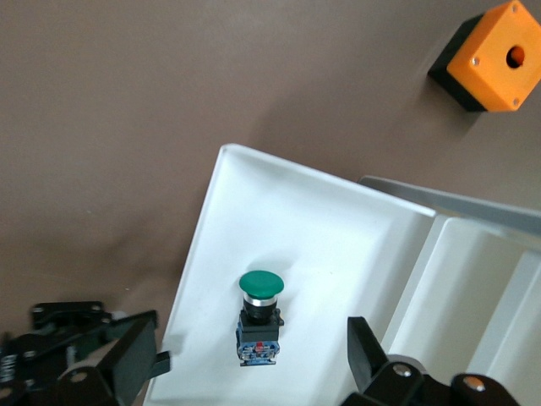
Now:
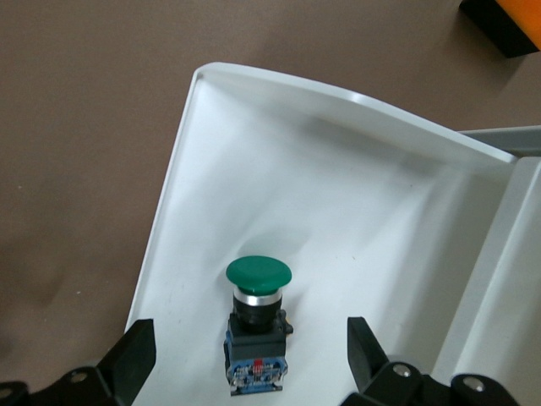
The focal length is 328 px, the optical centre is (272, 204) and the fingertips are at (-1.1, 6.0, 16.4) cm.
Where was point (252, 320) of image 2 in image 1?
[256, 315]
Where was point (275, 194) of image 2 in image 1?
[275, 228]
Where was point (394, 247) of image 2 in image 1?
[362, 265]
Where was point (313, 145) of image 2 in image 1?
[303, 195]
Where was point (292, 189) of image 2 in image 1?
[287, 225]
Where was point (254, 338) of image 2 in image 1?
[257, 328]
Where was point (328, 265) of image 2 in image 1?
[312, 277]
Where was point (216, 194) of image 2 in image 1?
[234, 228]
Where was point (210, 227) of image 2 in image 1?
[229, 250]
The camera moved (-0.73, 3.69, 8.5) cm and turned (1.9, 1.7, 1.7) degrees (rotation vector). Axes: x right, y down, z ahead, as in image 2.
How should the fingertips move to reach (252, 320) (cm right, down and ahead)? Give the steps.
Same point in image 1: (256, 315)
Lens distortion: small
With the camera's turn undone = (256, 315) rotated by (-1.9, -1.7, -1.7) degrees = (249, 328)
Parallax in y = 328 − 320 = 8 px, too small to triangulate
Depth ≈ 18.6 cm
Right of the camera = (x − centre x) × depth ÷ focal length = (252 − 272) × 18.6 ÷ 328 = -1.1 cm
Down from the camera = (y − centre y) × depth ÷ focal length = (320 − 204) × 18.6 ÷ 328 = 6.6 cm
From the fingertips = (right, down, depth) − fingertips = (-1.1, 6.6, 18.6) − (-1.1, 6.0, 16.4) = (0.0, 0.6, 2.2) cm
Is that point where the fingertips would close? no
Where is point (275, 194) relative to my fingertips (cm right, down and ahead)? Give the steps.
Same point in image 1: (275, 228)
Lens distortion: small
With the camera's turn undone = (275, 228) rotated by (-1.9, -1.7, -1.7) degrees = (266, 239)
Parallax in y = 239 − 194 = 45 px
Pixels from centre = 239 − 204 = 35 px
Depth = (focal length × move down − pixels from centre × move ahead) ÷ parallax = (328 × 3.69 − 35 × 8.5) ÷ 45 = (1210.32 − 297.5) ÷ 45 = 912.82 ÷ 45 = 20.3 cm
Right of the camera = (x − centre x) × depth ÷ focal length = (275 − 272) × 20.3 ÷ 328 = 0.2 cm
Down from the camera = (y − centre y) × depth ÷ focal length = (194 − 204) × 20.3 ÷ 328 = -0.6 cm
From the fingertips = (right, down, depth) − fingertips = (0.2, -0.6, 20.3) − (-1.1, 6.0, 16.4) = (1.3, -6.6, 3.9) cm
Is that point where the fingertips would close? no
